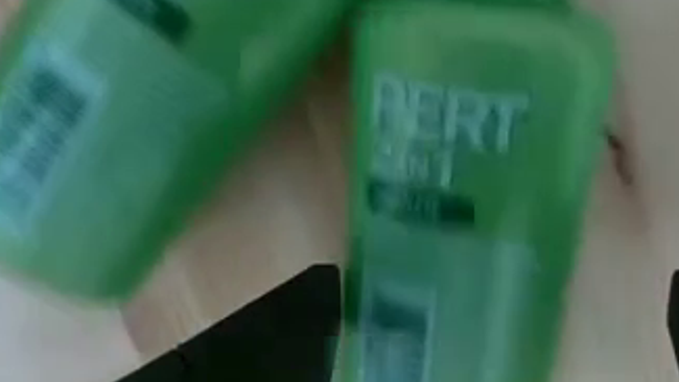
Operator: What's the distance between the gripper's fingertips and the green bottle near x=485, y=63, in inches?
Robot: about 1.6 inches
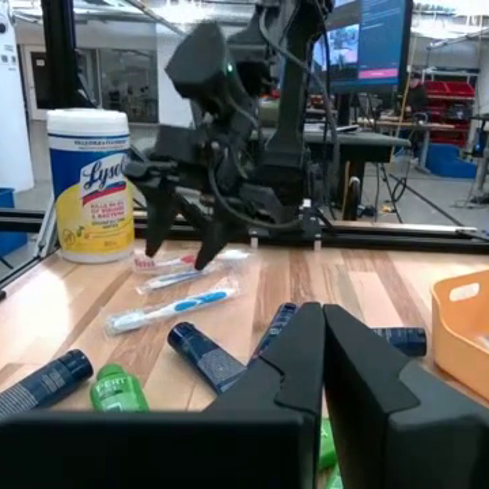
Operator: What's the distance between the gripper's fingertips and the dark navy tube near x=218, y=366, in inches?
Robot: about 11.9 inches
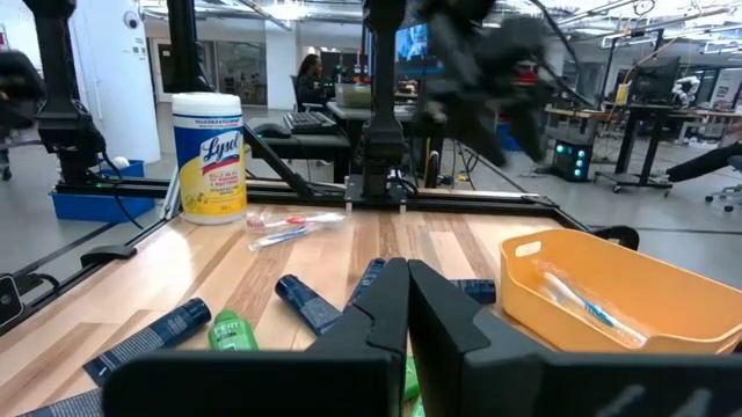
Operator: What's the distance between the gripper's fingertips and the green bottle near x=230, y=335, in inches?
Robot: about 11.1 inches
